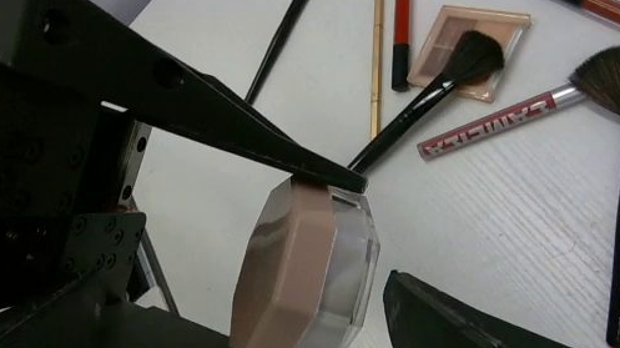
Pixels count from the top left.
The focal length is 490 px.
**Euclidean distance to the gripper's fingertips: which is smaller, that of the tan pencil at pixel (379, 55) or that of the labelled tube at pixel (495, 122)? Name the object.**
labelled tube

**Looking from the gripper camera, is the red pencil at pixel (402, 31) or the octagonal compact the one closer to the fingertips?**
octagonal compact

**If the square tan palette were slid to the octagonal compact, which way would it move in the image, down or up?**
down

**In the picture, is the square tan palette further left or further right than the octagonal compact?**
right

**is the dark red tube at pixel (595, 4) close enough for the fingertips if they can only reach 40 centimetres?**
Yes.

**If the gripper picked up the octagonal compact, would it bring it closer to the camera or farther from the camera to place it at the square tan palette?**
farther

